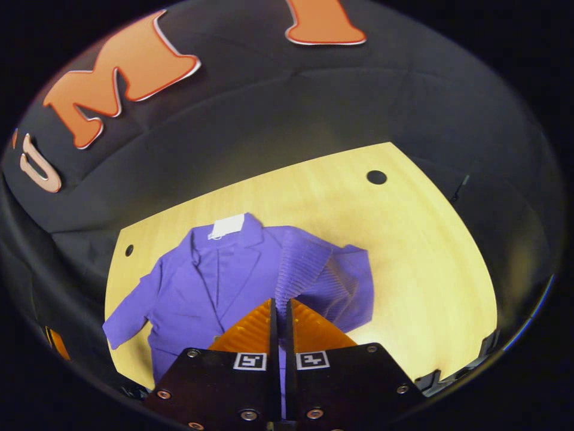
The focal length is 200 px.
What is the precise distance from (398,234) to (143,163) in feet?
1.980

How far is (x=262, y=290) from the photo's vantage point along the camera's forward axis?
334 millimetres

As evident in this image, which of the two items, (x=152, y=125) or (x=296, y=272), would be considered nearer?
(x=296, y=272)

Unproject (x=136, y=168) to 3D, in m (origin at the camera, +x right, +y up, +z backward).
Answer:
(-0.375, 0.139, -0.361)

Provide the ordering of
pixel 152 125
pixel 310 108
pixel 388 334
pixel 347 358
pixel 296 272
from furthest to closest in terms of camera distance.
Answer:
1. pixel 310 108
2. pixel 152 125
3. pixel 388 334
4. pixel 296 272
5. pixel 347 358

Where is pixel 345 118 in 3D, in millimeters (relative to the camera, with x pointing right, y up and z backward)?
(145, 264, -395)

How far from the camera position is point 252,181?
55.0 centimetres

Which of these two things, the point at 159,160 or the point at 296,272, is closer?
the point at 296,272

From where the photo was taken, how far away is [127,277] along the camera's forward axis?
0.433 meters

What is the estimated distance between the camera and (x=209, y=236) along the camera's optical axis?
44.7cm

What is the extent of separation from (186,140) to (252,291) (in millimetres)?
384

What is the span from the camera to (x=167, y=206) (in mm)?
554

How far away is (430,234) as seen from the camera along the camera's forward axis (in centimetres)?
31.7

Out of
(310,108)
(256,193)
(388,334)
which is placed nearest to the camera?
(388,334)

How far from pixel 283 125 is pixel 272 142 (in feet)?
0.203

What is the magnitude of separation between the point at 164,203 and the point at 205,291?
0.374 metres

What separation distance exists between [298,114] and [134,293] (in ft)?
2.244

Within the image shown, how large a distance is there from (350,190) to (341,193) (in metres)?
0.025

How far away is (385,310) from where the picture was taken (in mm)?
257

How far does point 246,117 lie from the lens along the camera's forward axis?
13.47 inches

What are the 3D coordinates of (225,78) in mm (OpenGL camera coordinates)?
(-102, 273, -241)

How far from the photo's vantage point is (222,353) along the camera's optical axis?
61mm

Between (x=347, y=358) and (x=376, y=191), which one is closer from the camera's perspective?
(x=347, y=358)
